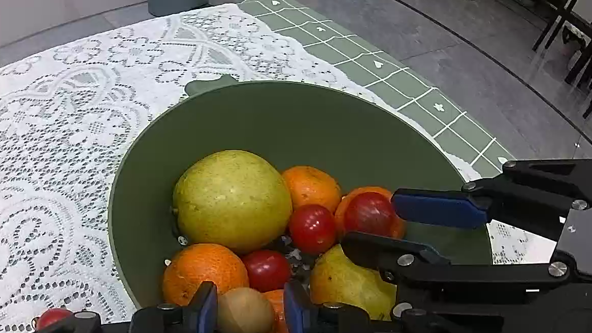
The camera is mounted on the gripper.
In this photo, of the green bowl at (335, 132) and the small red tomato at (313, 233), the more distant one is the green bowl.
